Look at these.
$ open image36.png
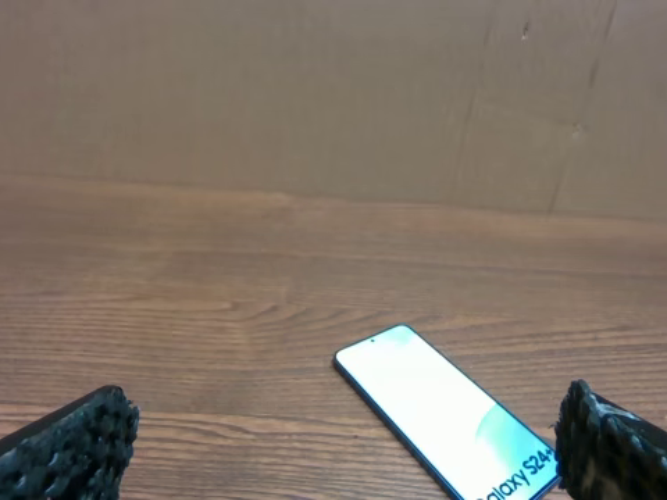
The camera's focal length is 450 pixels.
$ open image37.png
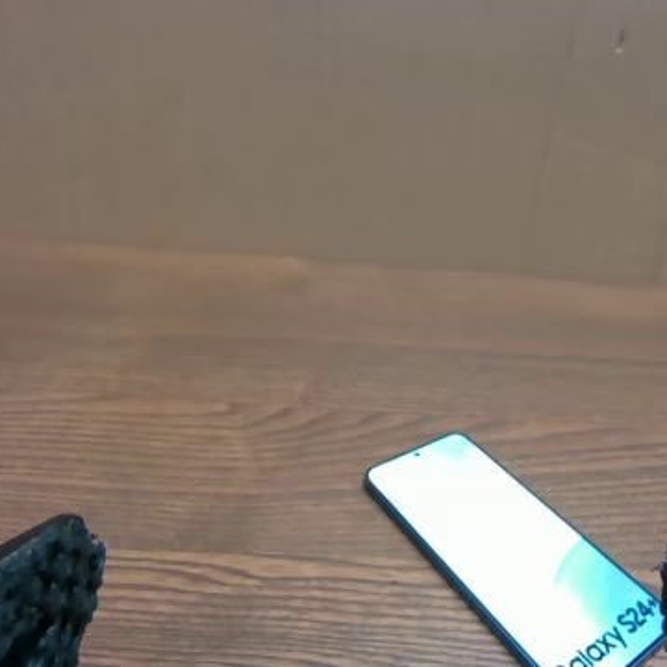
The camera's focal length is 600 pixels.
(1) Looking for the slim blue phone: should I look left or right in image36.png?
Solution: right
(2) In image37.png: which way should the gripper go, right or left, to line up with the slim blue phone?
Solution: right
